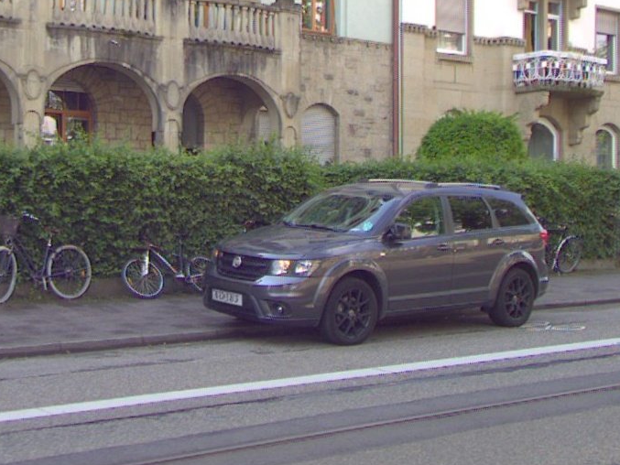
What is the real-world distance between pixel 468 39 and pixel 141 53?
12668mm

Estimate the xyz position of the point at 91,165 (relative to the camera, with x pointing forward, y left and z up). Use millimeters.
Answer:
(12210, 3020, 894)

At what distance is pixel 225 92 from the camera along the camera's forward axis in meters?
20.6

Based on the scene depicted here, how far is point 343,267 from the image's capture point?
10009 millimetres

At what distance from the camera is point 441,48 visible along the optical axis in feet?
86.0

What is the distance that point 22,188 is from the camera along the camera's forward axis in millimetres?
11456

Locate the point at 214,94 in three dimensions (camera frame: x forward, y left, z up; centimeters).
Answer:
(2035, 217, 299)

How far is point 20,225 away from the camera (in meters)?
11.5

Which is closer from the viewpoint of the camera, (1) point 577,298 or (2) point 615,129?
(1) point 577,298

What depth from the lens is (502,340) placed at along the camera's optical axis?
10.2 metres

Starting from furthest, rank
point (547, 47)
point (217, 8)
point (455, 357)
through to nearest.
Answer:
point (547, 47), point (217, 8), point (455, 357)

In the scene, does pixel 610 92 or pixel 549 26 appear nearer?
pixel 549 26

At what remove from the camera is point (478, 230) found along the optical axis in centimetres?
1156

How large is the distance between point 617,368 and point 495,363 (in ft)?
3.23

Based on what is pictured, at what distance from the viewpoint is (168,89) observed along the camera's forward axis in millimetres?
17653

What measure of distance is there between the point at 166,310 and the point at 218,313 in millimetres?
619

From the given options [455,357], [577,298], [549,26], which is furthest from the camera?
[549,26]

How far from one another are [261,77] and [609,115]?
54.1 feet

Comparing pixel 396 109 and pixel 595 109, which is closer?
pixel 396 109

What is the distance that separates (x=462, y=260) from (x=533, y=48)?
17.1 m

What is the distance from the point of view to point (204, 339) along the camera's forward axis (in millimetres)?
9460

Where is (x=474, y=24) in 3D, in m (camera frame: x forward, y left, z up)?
(27.34, -4.56, 5.78)

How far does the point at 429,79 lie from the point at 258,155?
1287 cm
